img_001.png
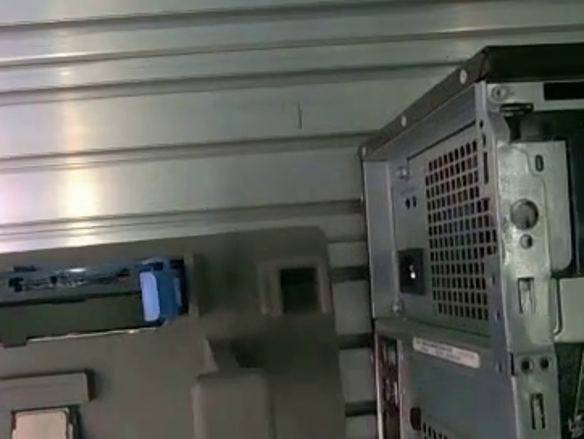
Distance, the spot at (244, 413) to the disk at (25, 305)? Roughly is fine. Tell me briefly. approx 86 mm
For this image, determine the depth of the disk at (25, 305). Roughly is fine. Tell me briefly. 210 mm, roughly.
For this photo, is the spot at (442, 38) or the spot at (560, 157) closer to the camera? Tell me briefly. That's the spot at (560, 157).
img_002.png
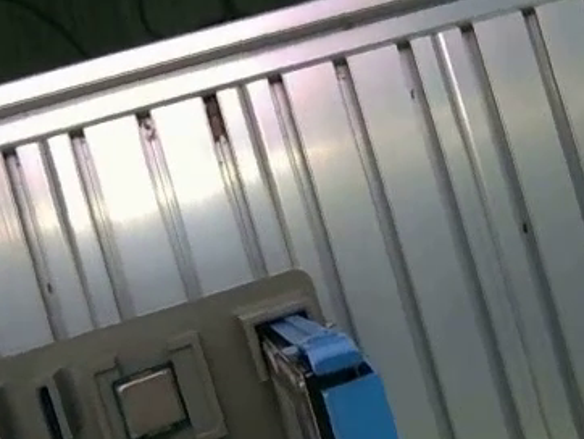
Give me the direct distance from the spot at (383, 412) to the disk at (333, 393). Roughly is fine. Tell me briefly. ~18 mm
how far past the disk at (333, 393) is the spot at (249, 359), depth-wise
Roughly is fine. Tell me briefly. My estimate is 144 mm.
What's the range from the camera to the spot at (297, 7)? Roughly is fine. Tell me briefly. Maybe 384 mm.
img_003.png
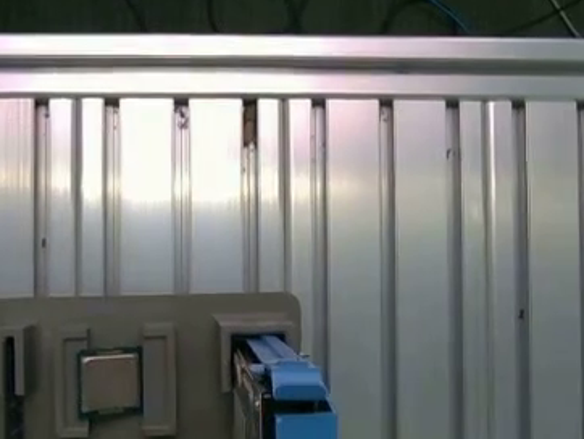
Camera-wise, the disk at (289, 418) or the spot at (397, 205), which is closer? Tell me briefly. the disk at (289, 418)
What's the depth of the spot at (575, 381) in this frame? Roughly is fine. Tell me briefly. Its depth is about 395 mm.
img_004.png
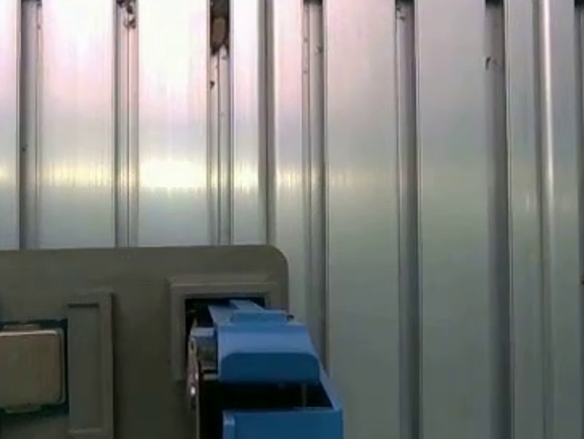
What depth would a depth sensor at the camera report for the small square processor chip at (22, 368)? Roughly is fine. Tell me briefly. 234 mm from the camera.
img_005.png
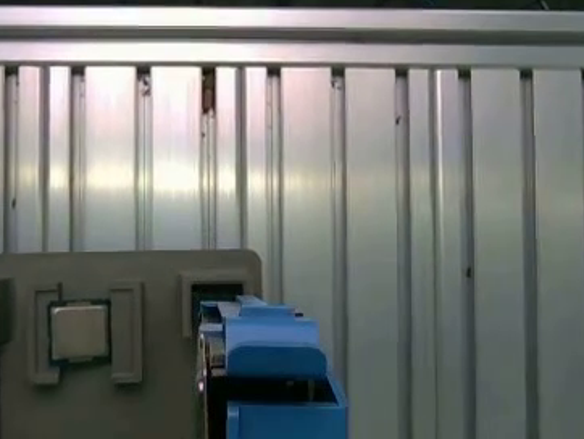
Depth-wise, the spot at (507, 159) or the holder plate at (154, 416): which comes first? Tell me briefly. Looks like the holder plate at (154, 416).
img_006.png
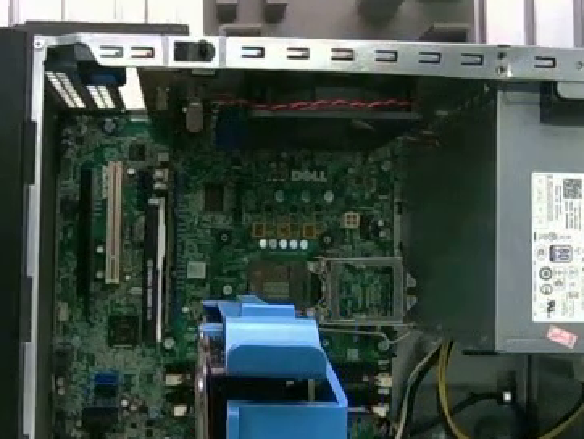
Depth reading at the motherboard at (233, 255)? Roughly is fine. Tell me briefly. It's 462 mm away.
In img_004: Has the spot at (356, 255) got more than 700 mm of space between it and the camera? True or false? false
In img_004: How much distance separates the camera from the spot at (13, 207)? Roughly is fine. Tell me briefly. That's 255 mm.
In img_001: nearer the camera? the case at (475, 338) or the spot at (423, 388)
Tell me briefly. The case at (475, 338) sits closer.
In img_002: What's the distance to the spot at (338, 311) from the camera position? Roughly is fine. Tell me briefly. Depth: 379 mm.
